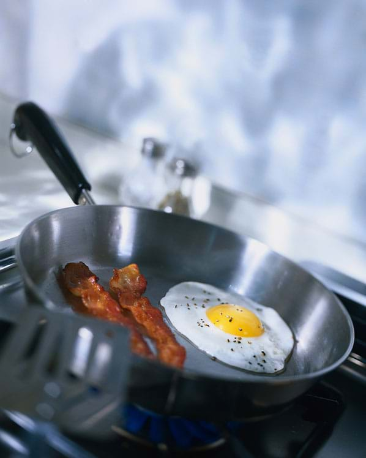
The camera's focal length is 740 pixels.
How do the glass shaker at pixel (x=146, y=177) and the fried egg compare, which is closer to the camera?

the fried egg

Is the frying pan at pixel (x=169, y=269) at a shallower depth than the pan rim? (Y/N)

N

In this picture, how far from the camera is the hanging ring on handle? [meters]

about 0.808 meters

